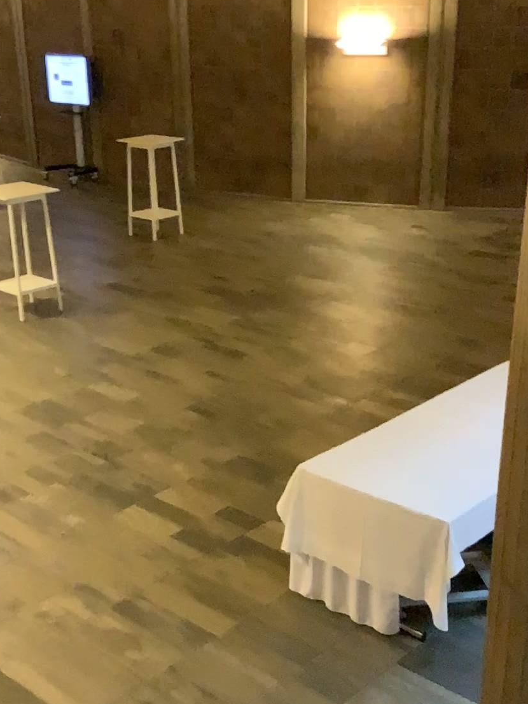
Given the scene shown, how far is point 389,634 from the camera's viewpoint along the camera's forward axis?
4.80 m

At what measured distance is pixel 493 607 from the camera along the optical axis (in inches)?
111

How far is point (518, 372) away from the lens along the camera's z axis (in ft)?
8.45

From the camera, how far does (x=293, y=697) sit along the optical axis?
4.41 m

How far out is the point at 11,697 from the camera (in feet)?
14.4

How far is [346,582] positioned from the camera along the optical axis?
489 cm

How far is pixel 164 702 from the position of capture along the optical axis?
437 cm

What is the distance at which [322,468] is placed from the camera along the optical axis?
16.3 feet
